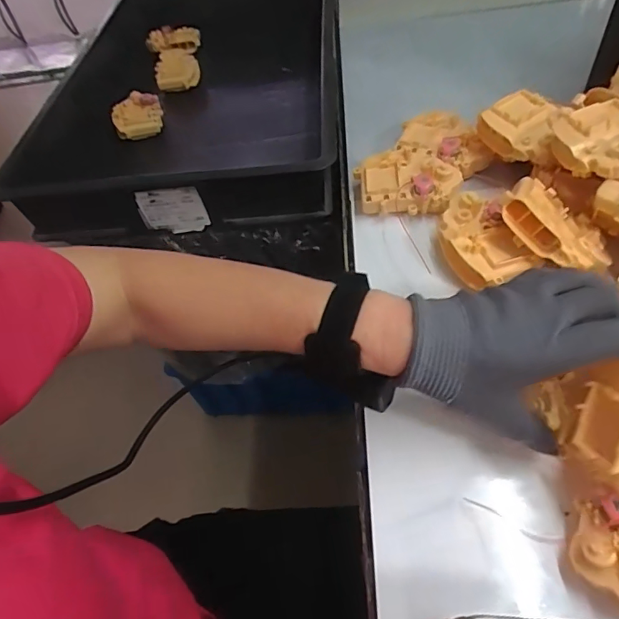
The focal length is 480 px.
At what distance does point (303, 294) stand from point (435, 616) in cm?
20.7

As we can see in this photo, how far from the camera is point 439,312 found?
0.983ft

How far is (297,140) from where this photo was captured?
0.673m

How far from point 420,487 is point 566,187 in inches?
11.82

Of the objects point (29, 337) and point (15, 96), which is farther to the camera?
point (15, 96)

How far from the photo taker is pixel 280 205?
561 millimetres

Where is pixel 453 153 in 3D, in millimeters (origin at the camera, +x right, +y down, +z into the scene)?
(144, -155, 477)

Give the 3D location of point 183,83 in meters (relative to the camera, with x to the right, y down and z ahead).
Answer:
(-0.203, -0.365, 0.777)

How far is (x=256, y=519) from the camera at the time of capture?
1.707 feet

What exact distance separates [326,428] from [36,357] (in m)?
0.850

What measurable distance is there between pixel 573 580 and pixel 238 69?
3.156 feet

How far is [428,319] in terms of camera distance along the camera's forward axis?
29.8 cm

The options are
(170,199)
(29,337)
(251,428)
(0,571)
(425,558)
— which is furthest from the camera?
(251,428)

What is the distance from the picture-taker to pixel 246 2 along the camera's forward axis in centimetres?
83.2

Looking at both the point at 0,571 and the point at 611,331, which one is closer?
the point at 0,571

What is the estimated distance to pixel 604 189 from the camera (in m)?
0.369

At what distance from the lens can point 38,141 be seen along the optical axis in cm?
74.9

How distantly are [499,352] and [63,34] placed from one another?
9.329 ft

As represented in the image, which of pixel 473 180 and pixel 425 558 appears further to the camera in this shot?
pixel 473 180

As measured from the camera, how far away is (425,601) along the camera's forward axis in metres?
0.288

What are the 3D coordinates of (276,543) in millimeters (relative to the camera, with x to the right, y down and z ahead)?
(-35, 244, 501)

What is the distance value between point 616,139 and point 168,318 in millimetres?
361

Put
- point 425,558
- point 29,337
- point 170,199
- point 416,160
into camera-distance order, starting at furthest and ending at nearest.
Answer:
1. point 170,199
2. point 416,160
3. point 425,558
4. point 29,337
